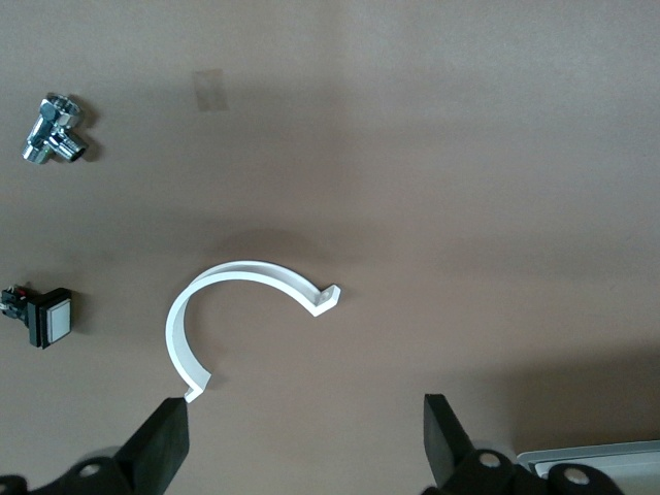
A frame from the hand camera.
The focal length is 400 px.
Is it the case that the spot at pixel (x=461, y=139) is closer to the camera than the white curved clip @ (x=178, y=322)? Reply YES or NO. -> YES
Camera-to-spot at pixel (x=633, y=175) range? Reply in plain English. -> That's 0.306 metres.
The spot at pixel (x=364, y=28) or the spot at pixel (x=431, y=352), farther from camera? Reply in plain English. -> The spot at pixel (x=431, y=352) is deeper.
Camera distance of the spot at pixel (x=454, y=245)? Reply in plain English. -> The camera is 0.339 metres from the spot at pixel (x=454, y=245).
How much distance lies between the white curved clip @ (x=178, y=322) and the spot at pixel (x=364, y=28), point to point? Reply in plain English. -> I get 0.297 metres.
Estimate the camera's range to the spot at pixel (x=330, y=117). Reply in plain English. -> It's roughly 0.303 metres from the lens.
